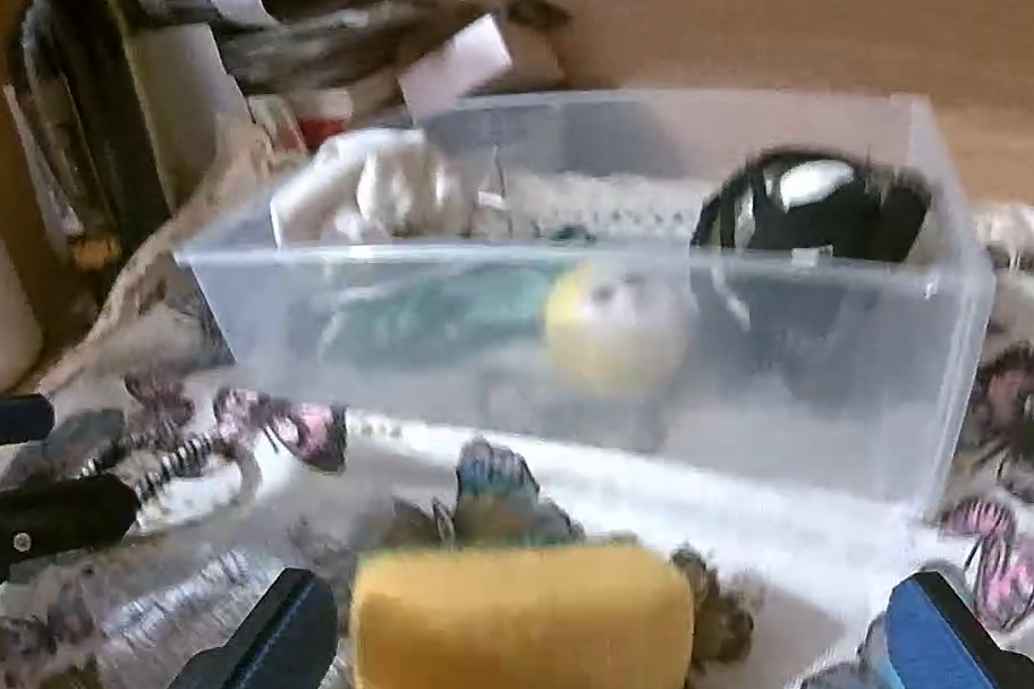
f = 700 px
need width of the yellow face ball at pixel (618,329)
3.8 cm
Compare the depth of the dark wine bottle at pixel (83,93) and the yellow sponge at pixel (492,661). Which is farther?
the dark wine bottle
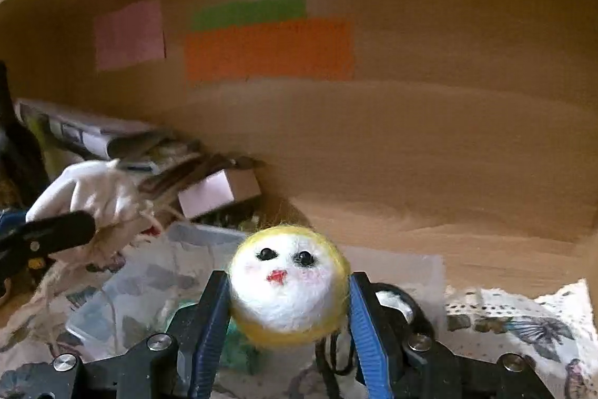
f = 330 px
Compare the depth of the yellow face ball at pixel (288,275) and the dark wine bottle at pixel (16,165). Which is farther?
the dark wine bottle
